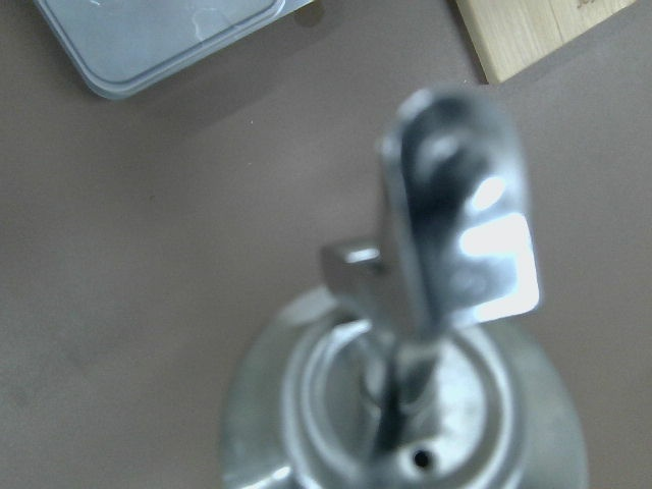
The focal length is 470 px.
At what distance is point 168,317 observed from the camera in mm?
397

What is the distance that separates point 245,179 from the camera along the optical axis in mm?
378

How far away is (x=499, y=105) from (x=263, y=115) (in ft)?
0.664

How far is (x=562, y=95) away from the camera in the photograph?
0.414 m

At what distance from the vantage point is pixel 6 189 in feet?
1.130

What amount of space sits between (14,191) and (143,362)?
16.8 cm

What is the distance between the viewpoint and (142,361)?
1.321 ft

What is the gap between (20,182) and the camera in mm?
345

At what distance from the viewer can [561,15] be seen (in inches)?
14.81

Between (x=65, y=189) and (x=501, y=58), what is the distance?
353 mm

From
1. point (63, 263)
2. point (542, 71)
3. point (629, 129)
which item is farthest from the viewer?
point (629, 129)

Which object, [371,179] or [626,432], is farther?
[626,432]

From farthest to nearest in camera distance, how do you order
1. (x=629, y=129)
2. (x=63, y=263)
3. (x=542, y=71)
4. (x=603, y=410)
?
(x=603, y=410) > (x=629, y=129) > (x=542, y=71) > (x=63, y=263)

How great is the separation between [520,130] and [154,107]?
30.5 centimetres

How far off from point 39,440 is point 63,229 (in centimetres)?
19.1

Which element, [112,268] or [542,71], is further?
[542,71]

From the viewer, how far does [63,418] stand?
1.320 feet

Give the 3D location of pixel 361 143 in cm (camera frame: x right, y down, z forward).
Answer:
(2.8, -8.3, 38.9)

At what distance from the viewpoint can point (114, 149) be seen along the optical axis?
35.2 centimetres

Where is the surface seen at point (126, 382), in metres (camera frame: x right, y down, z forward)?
(-0.172, 0.120, 0.405)

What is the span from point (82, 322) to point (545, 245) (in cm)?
42.1

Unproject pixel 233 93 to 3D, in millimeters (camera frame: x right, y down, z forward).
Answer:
(-71, -114, 359)

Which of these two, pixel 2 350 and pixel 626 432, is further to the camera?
pixel 626 432
